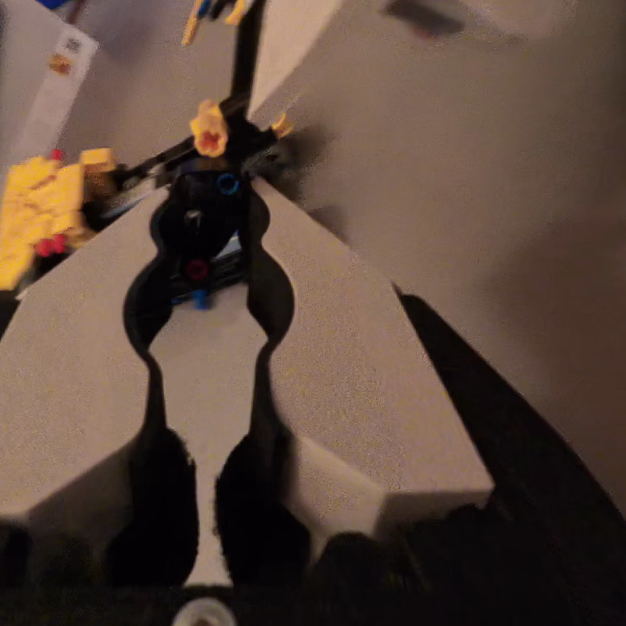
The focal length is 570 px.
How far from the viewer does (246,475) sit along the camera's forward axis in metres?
0.214

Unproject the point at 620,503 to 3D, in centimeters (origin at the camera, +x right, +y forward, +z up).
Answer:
(7.4, 16.6, -4.6)

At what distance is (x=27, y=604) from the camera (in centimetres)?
5.2

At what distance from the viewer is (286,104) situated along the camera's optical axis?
12.0 centimetres

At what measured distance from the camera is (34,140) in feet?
1.246

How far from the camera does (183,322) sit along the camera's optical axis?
0.259 metres

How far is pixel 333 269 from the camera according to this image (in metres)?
0.104

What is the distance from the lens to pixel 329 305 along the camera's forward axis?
0.096 metres

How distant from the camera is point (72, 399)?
0.074 meters

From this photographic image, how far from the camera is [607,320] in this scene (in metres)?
0.180
